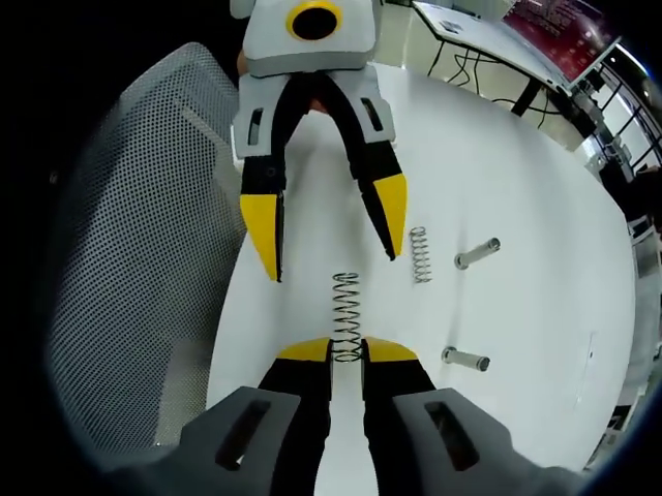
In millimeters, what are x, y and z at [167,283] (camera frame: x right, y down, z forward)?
(-157, 36, 152)

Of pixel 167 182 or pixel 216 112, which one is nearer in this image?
pixel 167 182

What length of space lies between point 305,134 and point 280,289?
189 mm

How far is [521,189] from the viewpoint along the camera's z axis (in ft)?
0.76

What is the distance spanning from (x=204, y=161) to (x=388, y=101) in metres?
0.27

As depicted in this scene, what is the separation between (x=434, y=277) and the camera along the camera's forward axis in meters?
0.19

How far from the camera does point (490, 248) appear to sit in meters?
0.14

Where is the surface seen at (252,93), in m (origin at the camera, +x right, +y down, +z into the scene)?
(-0.052, -0.090, 0.101)

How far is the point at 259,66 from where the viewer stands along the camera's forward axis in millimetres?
89

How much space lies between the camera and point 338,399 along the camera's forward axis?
15.4cm

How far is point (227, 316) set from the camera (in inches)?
7.01

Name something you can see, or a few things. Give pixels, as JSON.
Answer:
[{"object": "spring", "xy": [348, 300]}]

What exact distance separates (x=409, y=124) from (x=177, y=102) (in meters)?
0.28

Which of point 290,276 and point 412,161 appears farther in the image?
point 412,161

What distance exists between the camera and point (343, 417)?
0.15m

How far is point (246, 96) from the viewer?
3.96 inches

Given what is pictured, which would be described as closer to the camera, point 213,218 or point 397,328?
point 397,328

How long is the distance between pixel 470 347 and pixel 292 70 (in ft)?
0.87
